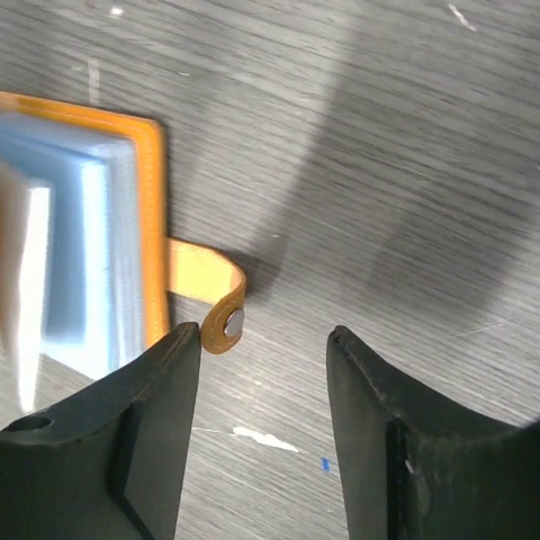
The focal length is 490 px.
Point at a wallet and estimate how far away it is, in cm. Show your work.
Position in the image: (52, 275)
Edges: (88, 376), (90, 108)
Apparent size = √((90 − 88)² + (376 − 108)²) = 268 px
Actual size ≈ 9.8 cm
Depth = focal length × actual size ÷ apparent size = 490 × 9.8 ÷ 268 = 17.9 cm
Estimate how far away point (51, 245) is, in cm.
16.3
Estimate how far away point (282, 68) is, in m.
0.132
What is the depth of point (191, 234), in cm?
16.9
